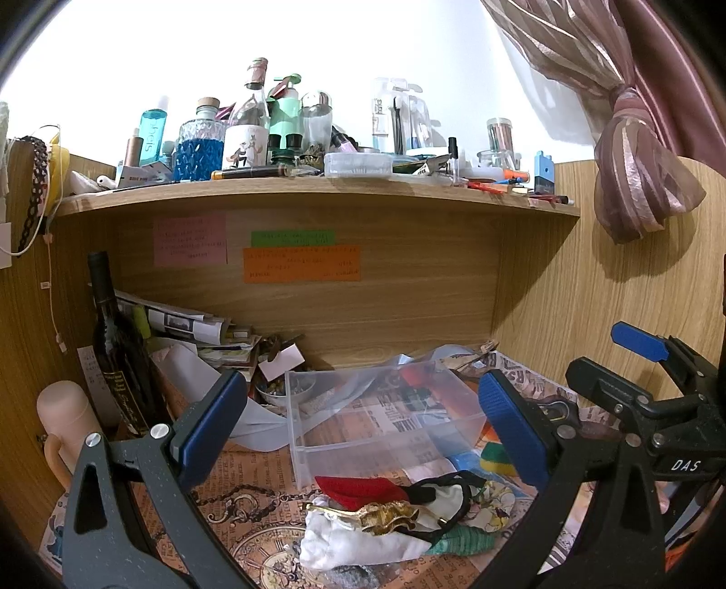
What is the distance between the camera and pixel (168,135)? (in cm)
36.4 centimetres, roughly.

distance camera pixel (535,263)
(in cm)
The camera is 46.4 centimetres from pixel (535,263).

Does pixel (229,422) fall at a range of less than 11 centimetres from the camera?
Yes.

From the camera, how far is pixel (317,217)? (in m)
The depth is 0.463 metres.

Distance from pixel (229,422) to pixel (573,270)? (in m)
Around 0.504 metres.

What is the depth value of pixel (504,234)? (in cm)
Pixel (504,234) sits about 54.4 centimetres away.

